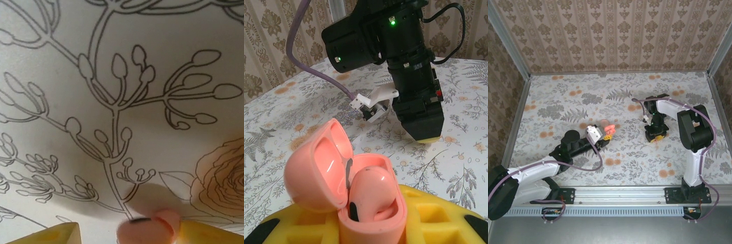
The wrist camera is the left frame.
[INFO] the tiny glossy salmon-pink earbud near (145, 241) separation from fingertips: 1.0 cm
